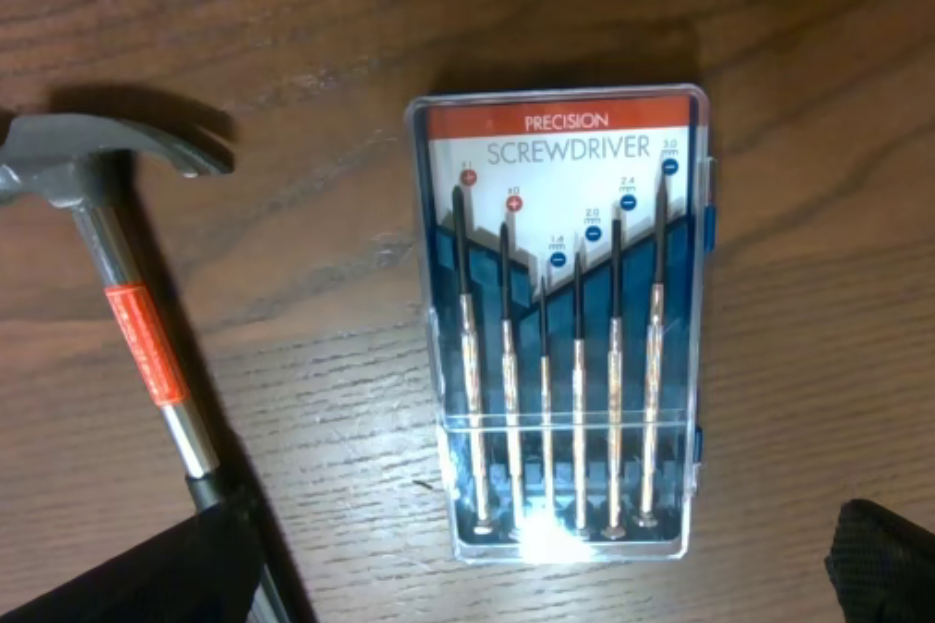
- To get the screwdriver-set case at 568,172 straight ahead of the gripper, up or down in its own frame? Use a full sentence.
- For pointing at the screwdriver-set case at 568,172, the required vertical shift in the end effector's frame is up.
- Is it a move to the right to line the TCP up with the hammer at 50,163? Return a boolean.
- False
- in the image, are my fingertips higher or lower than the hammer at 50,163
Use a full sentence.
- The fingertips are lower in the image.
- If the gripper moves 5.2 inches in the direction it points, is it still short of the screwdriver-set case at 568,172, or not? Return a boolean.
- False
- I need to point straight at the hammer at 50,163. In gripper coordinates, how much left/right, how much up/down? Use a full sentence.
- The alignment correction needed for the hammer at 50,163 in the end effector's frame is 0.118 meters to the left and 0.048 meters up.
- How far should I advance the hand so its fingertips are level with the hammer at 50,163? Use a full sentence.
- The forward distance from the fingertips along the gripper's axis to the hammer at 50,163 is 0.073 meters.
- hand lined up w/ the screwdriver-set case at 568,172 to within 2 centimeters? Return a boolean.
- False
